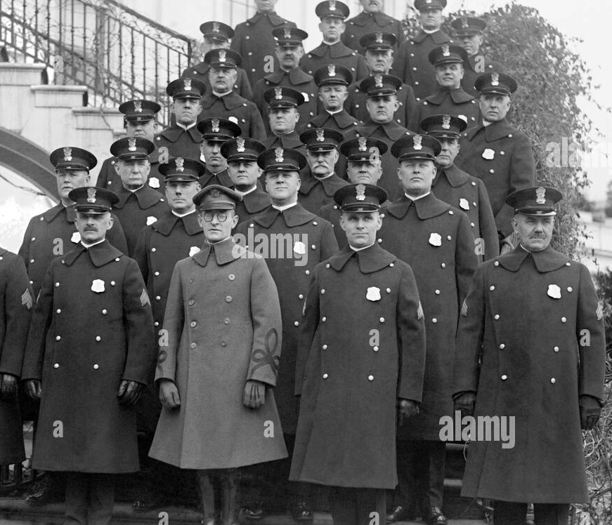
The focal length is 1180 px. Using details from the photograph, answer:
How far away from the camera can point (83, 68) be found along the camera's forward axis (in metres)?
13.1

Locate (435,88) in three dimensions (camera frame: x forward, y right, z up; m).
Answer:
(10.00, 1.10, 1.47)

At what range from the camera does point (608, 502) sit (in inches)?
320

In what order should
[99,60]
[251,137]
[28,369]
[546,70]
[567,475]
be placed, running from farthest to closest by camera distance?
[99,60], [546,70], [251,137], [28,369], [567,475]

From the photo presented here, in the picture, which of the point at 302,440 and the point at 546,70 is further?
the point at 546,70

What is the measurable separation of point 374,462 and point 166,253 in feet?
6.86

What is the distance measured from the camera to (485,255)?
7658 mm

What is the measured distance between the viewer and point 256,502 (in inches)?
293

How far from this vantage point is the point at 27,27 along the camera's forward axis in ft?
42.6

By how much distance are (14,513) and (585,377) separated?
3.94 metres

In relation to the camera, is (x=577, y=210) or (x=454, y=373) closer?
(x=454, y=373)

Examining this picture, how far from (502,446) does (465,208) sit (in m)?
1.96

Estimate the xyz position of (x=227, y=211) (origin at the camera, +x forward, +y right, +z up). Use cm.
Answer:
(697, -47, 30)

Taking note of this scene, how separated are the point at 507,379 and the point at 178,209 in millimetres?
2496

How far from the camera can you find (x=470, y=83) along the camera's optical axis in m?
9.85

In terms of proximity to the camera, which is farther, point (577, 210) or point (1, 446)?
point (577, 210)

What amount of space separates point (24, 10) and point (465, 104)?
5.89 meters

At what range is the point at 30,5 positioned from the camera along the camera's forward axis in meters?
14.3

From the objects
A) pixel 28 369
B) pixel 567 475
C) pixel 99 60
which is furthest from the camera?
pixel 99 60

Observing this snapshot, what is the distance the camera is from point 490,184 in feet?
27.7

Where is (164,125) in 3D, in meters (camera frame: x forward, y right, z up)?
(13.60, -1.64, 1.58)

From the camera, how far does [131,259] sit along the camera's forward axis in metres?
7.28

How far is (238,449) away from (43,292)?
1653 mm
